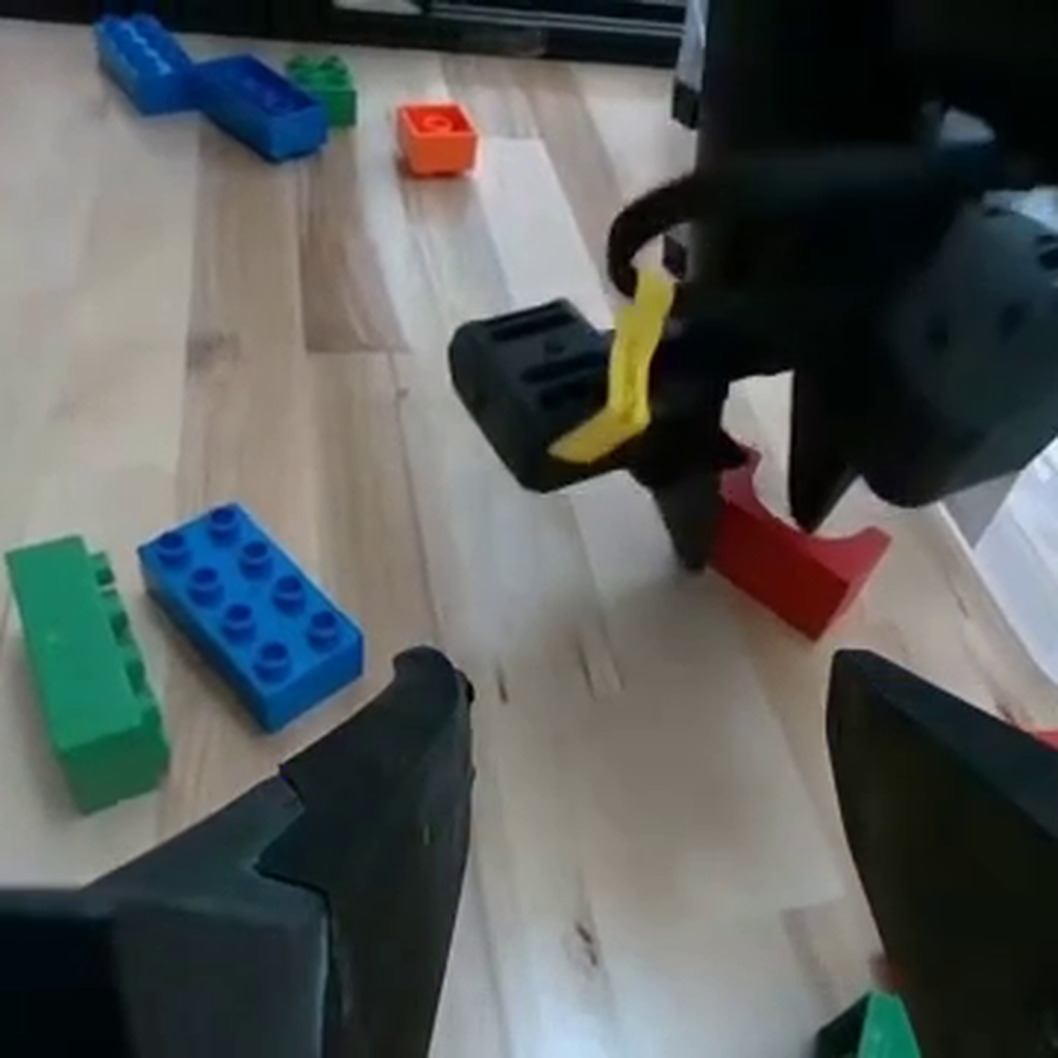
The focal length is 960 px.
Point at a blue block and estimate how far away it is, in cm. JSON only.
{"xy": [242, 603], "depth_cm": 25.9}
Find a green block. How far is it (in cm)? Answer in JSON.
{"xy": [101, 706], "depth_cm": 22.4}
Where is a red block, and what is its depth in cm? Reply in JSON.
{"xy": [797, 571], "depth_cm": 30.3}
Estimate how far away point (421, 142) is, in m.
0.458
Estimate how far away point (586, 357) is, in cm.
23.5
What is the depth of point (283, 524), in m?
0.309
